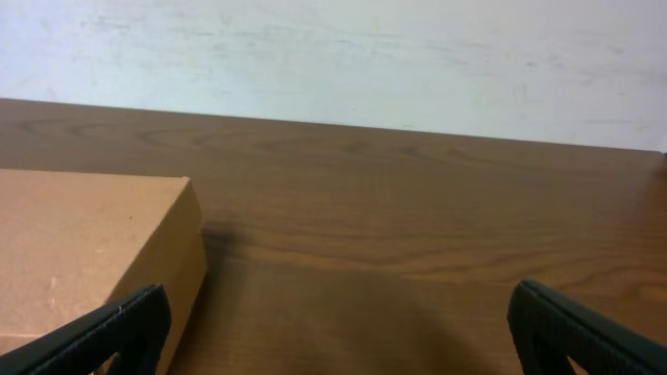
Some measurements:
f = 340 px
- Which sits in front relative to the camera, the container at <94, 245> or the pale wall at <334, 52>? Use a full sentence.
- Between the container at <94, 245> and the pale wall at <334, 52>, the lens is nearest to the container.
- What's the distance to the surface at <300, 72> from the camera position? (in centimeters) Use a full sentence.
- From where the picture was taken, the surface at <300, 72> is about 53.6 centimeters away.
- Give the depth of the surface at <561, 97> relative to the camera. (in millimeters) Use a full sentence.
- In this image, the depth of the surface at <561, 97> is roughly 543 millimeters.
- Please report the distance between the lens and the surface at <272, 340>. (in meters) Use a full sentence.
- The distance from the camera to the surface at <272, 340> is 0.256 meters.
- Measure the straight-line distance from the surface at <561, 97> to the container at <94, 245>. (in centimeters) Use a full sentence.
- The surface at <561, 97> and the container at <94, 245> sit about 64.3 centimeters from each other.
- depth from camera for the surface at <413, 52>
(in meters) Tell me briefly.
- The surface at <413, 52> sits 0.515 meters from the camera.
